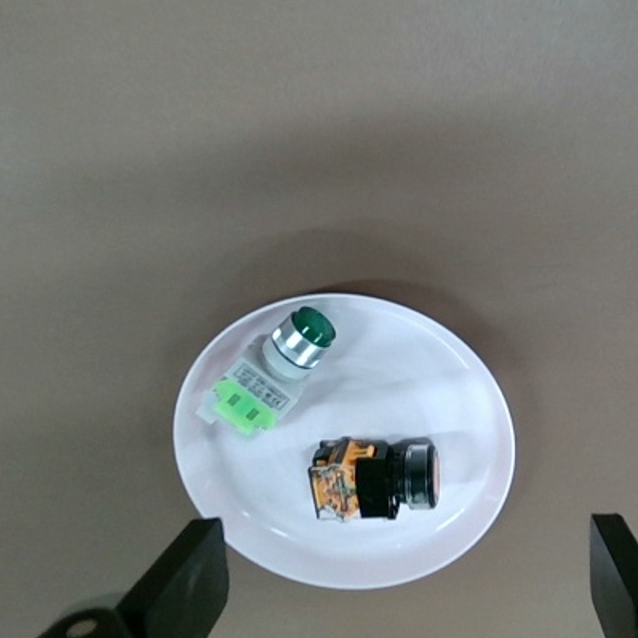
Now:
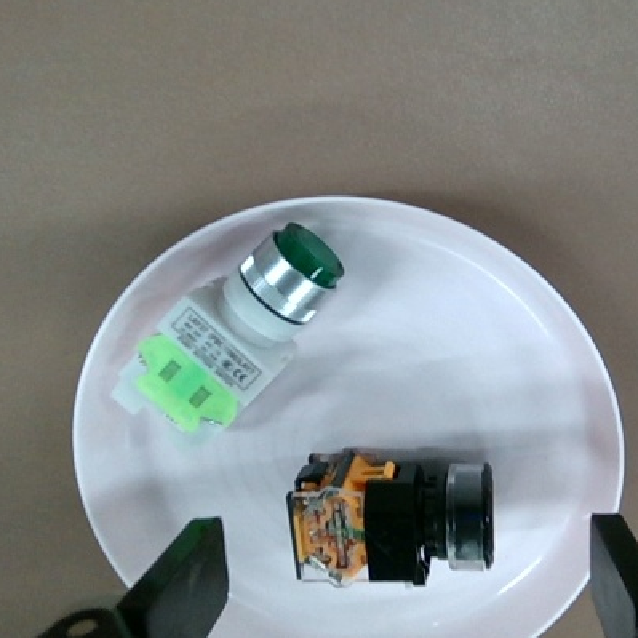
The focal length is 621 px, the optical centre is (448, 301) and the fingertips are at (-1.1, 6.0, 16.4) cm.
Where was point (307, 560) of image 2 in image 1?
[322, 507]
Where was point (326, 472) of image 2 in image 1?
[332, 453]
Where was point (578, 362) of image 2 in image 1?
[484, 383]
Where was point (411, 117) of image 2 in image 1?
[377, 236]
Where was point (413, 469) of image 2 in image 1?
[385, 449]
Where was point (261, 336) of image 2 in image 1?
[287, 377]
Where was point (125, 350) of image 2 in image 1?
[203, 385]
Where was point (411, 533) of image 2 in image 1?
[385, 489]
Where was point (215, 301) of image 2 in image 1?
[259, 359]
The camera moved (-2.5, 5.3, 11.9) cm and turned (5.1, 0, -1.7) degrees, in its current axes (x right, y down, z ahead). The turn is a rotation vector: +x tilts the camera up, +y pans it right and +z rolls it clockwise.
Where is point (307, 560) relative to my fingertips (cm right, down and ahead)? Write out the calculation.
Match in image 1: (322, 507)
Lens distortion: small
With the camera's turn undone = (322, 507) rotated by (-5.1, 0, 1.7) degrees = (311, 566)
Disparity in y = 566 − 560 = 6 px, too small to triangulate
Depth by eye ≈ 20.4 cm
Right of the camera = (x − centre x) × depth ÷ focal length = (307 − 448) × 20.4 ÷ 621 = -4.6 cm
Down from the camera = (y − centre y) × depth ÷ focal length = (560 − 301) × 20.4 ÷ 621 = 8.5 cm
From the fingertips = (right, down, depth) − fingertips = (-4.6, 8.5, 20.4) − (-1.1, 6.0, 16.4) = (-3.5, 2.5, 4.0) cm
Between the fingers? no
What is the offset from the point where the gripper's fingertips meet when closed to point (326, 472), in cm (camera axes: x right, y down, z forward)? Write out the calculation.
Match in image 1: (332, 453)
Lens distortion: small
With the camera's turn undone = (332, 453) rotated by (-5.1, 0, 1.7) degrees = (324, 509)
Disparity in y = 509 − 472 = 37 px
Pixels from centre = 509 − 301 = 208 px
Depth = (focal length × move down − pixels from centre × move ahead) ÷ disparity = (621 × 5.3 − 208 × 11.9) ÷ 37 = (3291.3 − 2475.2) ÷ 37 = 816.1 ÷ 37 = 22.1 cm
Right of the camera = (x − centre x) × depth ÷ focal length = (326 − 448) × 22.1 ÷ 621 = -4.3 cm
Down from the camera = (y − centre y) × depth ÷ focal length = (472 − 301) × 22.1 ÷ 621 = 6.1 cm
From the fingertips = (right, down, depth) − fingertips = (-4.3, 6.1, 22.1) − (-1.1, 6.0, 16.4) = (-3.2, 0.1, 5.7) cm
Between the fingers? no
